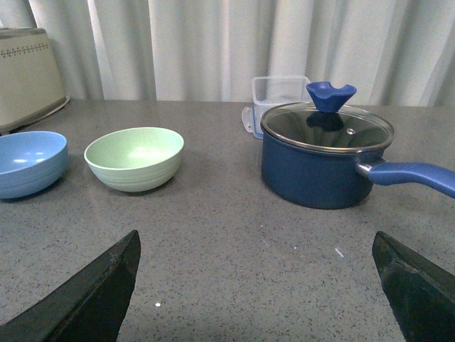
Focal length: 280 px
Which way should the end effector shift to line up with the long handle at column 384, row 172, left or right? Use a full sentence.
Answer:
To reach the long handle at column 384, row 172, the hand has to go right.
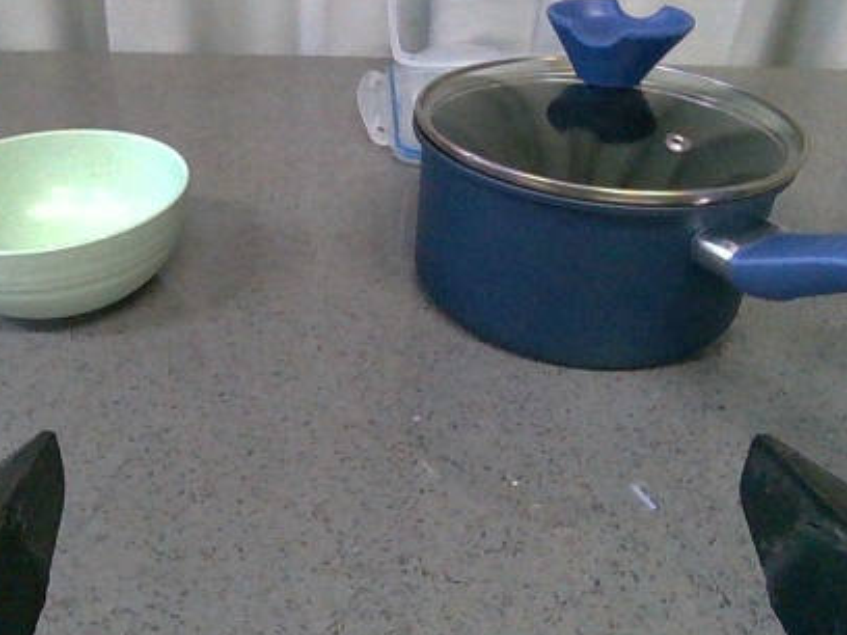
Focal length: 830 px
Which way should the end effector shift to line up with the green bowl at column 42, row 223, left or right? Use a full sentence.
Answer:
To reach the green bowl at column 42, row 223, the hand has to go left.
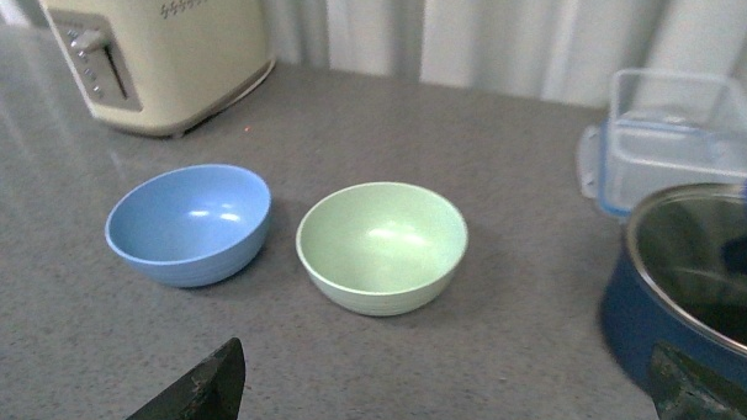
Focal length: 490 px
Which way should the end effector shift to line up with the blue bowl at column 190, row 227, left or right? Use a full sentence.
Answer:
To reach the blue bowl at column 190, row 227, the hand has to go left.
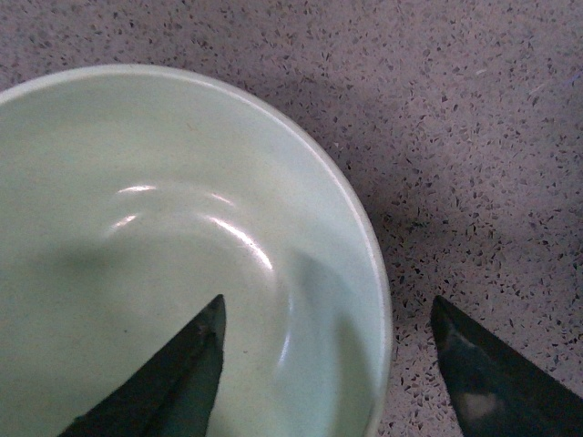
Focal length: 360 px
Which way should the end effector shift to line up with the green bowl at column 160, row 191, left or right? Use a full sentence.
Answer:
To reach the green bowl at column 160, row 191, the hand has to go left.
